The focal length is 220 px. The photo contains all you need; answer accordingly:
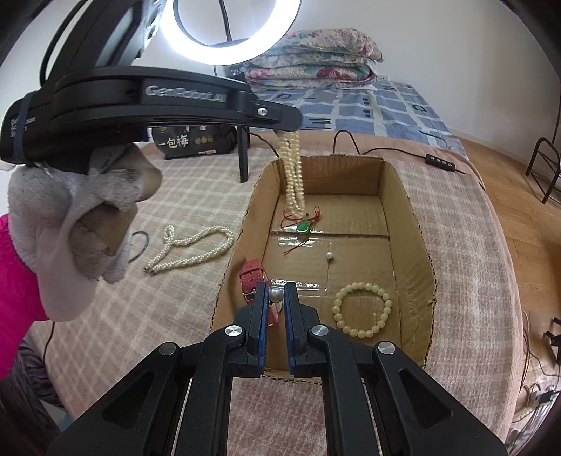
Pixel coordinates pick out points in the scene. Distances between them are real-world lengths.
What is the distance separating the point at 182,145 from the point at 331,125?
1.302 ft

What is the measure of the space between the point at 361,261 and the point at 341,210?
8.2cm

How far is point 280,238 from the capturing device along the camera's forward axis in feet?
0.88

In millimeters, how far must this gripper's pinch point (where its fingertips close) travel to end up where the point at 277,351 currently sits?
90

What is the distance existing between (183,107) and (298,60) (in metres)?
1.06

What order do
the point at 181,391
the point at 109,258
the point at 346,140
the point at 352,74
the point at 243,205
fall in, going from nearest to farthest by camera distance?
1. the point at 181,391
2. the point at 109,258
3. the point at 243,205
4. the point at 346,140
5. the point at 352,74

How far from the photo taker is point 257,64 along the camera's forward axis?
82.3 cm

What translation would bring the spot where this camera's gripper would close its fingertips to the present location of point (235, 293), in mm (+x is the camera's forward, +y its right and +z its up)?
(55, -38, -17)

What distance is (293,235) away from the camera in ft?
0.88

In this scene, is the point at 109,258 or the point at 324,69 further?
the point at 324,69

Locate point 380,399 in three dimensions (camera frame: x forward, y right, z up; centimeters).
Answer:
(4.6, 3.3, -5.2)

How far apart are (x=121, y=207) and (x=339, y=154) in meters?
0.26

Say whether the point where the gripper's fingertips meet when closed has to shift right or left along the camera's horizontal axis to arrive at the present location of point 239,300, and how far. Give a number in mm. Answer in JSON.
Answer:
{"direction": "left", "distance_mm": 35}

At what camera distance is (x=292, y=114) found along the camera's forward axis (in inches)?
5.10

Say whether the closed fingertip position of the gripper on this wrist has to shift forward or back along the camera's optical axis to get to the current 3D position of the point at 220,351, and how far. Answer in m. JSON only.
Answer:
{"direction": "back", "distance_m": 0.066}

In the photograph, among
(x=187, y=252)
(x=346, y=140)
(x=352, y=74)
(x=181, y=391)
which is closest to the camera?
(x=181, y=391)

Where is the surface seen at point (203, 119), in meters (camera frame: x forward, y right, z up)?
(0.074, -0.029, 0.045)

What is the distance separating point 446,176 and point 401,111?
1.509ft

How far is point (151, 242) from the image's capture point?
314mm

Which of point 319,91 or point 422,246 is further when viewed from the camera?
point 319,91

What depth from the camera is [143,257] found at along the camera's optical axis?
0.30 meters

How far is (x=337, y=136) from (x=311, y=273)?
13.65 inches

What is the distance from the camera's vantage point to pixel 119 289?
10.27 inches

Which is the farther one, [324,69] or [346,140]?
[324,69]

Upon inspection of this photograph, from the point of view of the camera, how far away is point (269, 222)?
0.28 metres

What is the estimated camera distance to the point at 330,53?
0.70 m

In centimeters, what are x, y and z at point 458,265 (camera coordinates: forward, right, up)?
(19.4, 22.4, -4.0)
